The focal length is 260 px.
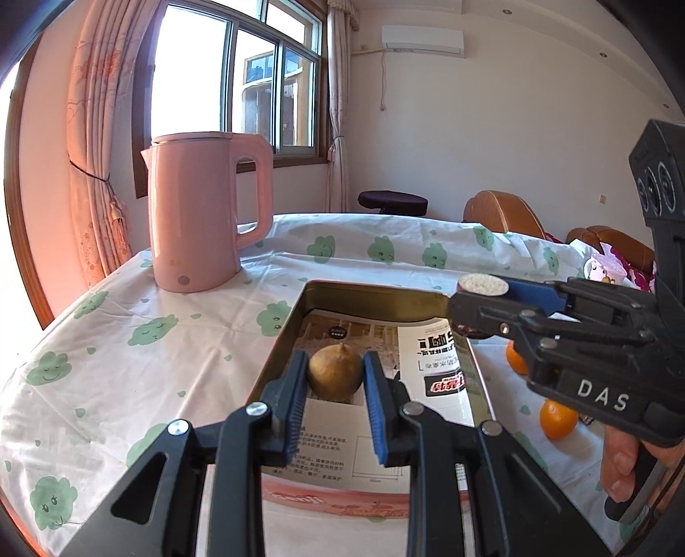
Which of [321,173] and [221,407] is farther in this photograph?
[321,173]

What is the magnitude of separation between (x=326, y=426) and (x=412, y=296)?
0.153 metres

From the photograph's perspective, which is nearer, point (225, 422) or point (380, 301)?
point (225, 422)

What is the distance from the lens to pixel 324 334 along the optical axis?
0.849ft

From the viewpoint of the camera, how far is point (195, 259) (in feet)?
1.016

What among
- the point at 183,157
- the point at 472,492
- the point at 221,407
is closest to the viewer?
the point at 472,492

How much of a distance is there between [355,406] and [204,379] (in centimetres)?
12.9

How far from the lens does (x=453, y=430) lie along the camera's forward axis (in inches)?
2.78

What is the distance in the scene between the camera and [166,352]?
0.219m

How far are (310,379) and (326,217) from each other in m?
0.379

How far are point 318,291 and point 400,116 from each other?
8.218 feet

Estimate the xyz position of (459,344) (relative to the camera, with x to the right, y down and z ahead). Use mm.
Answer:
(116, 48, 223)

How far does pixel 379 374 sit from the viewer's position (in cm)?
9.9

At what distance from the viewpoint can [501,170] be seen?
190.2cm

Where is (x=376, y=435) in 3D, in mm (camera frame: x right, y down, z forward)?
(13, 46, 74)

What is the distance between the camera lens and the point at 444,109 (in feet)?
6.012

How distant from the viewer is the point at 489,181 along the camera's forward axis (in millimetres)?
1997

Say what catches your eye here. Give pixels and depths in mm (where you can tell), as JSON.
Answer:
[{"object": "round tan fruit", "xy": [334, 372], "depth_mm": 103}, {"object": "pink cup", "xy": [604, 268]}, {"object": "pink kettle", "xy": [201, 210], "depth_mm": 293}, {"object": "pink tin box", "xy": [368, 295], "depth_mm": 269}]
